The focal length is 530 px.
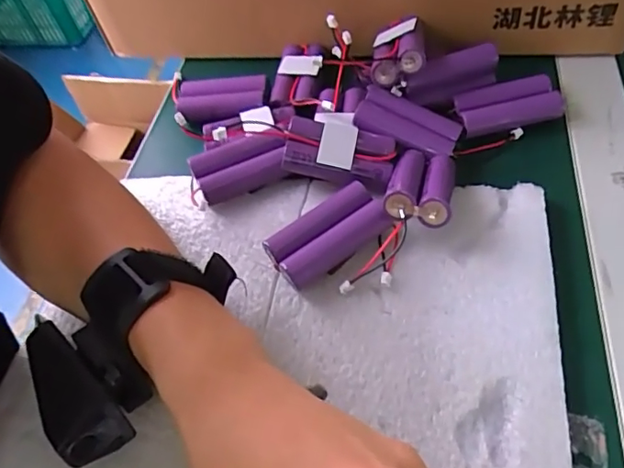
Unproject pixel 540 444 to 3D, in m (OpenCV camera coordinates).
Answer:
(0.099, 0.091, 0.226)

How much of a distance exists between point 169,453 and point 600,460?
7.69 inches

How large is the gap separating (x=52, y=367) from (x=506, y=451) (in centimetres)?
20.6

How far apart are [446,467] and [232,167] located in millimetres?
207

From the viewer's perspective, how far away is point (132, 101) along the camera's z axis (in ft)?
3.379

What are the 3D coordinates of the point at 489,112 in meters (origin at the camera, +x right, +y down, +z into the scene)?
(0.118, -0.081, 0.349)

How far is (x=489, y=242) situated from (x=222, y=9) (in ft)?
0.882

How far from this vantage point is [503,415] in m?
0.239

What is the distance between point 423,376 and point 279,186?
0.150 meters

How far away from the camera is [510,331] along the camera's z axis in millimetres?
259

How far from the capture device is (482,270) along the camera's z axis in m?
0.282

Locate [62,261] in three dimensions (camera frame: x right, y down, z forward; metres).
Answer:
(-0.122, 0.013, 0.267)

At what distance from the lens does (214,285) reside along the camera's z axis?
263mm

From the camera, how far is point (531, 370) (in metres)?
0.246

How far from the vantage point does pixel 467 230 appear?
29.7 centimetres

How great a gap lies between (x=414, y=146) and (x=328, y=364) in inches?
5.91

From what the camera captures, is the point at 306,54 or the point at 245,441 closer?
the point at 245,441

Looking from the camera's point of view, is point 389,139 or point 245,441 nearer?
point 245,441

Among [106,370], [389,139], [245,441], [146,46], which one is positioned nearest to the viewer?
[245,441]

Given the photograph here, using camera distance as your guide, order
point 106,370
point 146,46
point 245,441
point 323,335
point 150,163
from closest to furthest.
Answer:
1. point 245,441
2. point 106,370
3. point 323,335
4. point 150,163
5. point 146,46

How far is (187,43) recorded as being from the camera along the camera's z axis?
44.2 centimetres

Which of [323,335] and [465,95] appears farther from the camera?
[465,95]

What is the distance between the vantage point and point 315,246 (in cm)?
29.3
